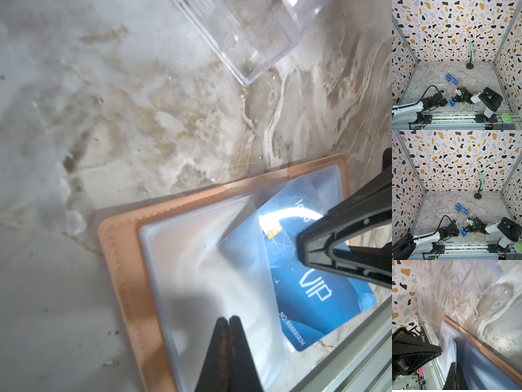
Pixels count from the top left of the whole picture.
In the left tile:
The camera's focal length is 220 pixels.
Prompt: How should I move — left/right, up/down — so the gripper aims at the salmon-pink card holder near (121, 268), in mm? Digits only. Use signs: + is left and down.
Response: [42, -26]

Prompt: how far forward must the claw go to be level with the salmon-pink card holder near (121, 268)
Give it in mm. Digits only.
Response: 9

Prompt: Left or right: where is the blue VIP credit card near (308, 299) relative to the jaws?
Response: right

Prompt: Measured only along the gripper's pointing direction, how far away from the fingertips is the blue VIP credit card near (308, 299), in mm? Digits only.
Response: 27

